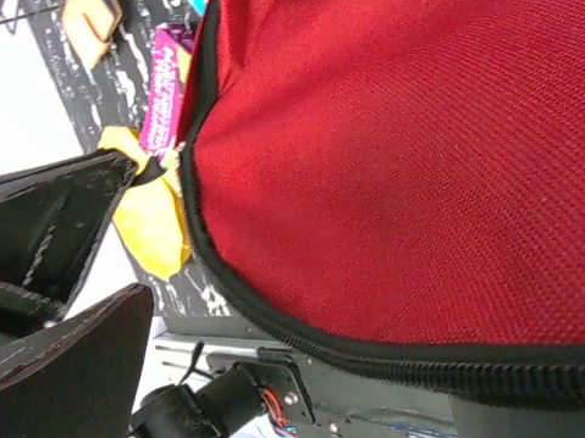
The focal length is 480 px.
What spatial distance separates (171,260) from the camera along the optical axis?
0.59m

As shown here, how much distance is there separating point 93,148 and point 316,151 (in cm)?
61.8

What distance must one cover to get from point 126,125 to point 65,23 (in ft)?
0.43

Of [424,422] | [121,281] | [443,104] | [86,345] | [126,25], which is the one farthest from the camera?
[121,281]

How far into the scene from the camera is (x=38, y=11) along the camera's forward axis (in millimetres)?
681

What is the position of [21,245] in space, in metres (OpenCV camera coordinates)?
(-0.119, 0.012, 0.210)

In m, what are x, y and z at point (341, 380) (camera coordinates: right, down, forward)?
(0.044, 0.144, 0.423)

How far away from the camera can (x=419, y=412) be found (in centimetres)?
36.3

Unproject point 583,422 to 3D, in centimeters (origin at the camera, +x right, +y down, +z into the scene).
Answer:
(4.5, 3.2, 7.3)

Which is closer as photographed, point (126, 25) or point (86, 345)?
point (86, 345)

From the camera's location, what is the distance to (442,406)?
34.2 cm

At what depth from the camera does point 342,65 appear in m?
0.18

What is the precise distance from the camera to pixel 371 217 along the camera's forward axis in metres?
0.15

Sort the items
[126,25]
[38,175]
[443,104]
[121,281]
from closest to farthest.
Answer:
[443,104] < [38,175] < [126,25] < [121,281]

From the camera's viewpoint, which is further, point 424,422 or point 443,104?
point 424,422

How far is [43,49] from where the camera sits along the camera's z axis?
28.29 inches

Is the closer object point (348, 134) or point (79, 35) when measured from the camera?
point (348, 134)

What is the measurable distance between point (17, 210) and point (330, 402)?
0.34m

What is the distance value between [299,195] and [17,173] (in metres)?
0.14

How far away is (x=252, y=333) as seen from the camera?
1.780 feet

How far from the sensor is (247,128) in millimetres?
210

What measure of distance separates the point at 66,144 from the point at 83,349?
737 millimetres
